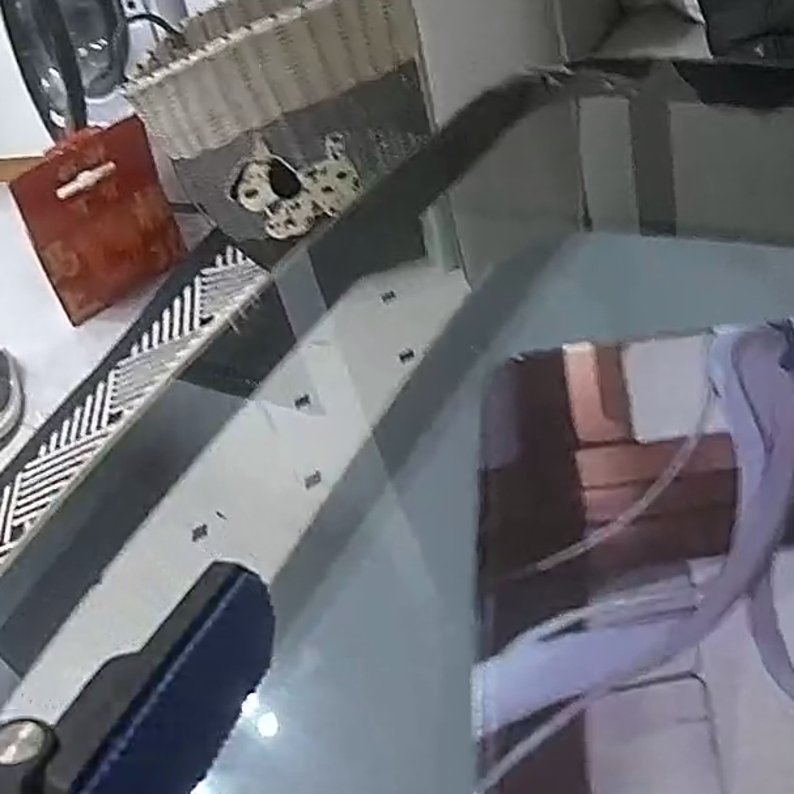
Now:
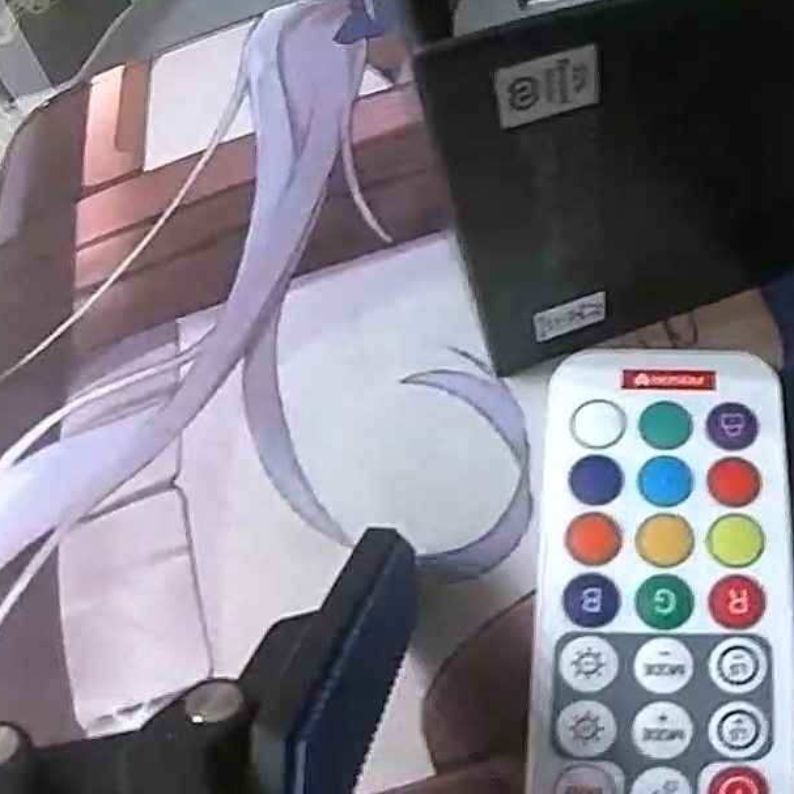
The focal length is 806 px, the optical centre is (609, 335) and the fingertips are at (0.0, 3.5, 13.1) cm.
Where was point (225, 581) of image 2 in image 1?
[738, 742]
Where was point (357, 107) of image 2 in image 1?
out of view
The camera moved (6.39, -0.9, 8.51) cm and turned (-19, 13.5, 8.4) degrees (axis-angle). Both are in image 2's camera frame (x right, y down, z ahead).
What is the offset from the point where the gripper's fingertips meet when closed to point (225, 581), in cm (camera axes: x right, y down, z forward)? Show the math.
In image 1: (738, 742)
Lens distortion: too large to triangulate
Depth ≈ 12.7 cm
Right of the camera ≈ -6.8 cm
Down from the camera ≈ 4.4 cm
From the fingertips = (right, down, depth) − fingertips = (-6.8, 4.4, 12.7) − (0.0, 3.5, 13.1) = (-6.8, 0.9, -0.4) cm
Would closing now pinch that exact spot? no
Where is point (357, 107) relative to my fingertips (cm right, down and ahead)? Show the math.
In image 1: out of view, so can't triangulate
Depth ≈ 18.8 cm
Right of the camera ≈ -6.3 cm
Down from the camera ≈ -5.7 cm
From the fingertips = (right, down, depth) − fingertips = (-6.3, -5.7, 18.8) − (0.0, 3.5, 13.1) = (-6.3, -9.2, 5.7) cm
Would closing now pinch that exact spot? no
